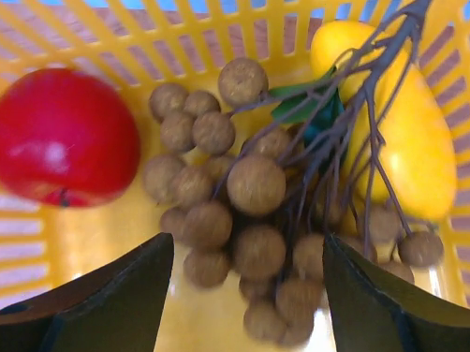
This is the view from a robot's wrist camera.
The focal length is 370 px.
[request] If the left side of the image is trimmed away right up to the gripper, is the yellow fruit near <418, 154> removed?
[reply] No
[request] Where would you grab the yellow fruit near <418, 154>, its right or left side, to pull it in toward the middle of the image?
[reply] Left
